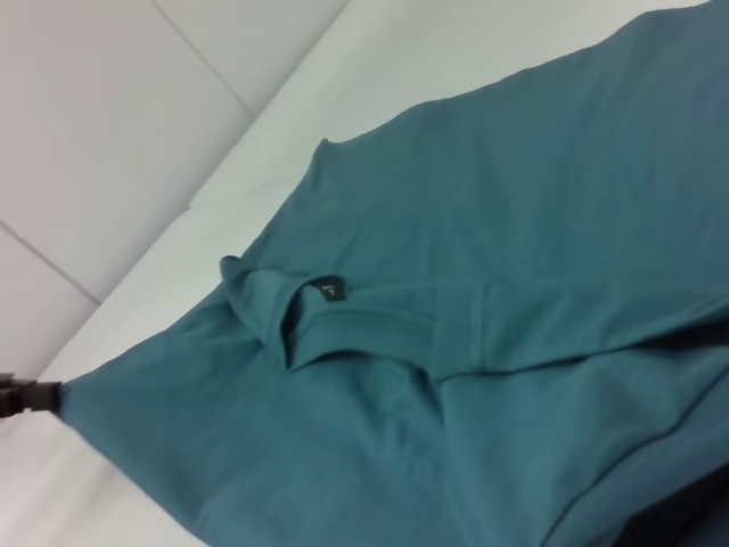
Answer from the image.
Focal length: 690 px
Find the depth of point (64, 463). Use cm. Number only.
61.7
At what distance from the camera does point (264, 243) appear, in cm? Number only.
62.2
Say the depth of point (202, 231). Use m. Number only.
0.858
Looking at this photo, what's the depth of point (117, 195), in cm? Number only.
95.1
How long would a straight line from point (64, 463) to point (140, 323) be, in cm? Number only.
18.6
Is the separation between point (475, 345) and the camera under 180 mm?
no
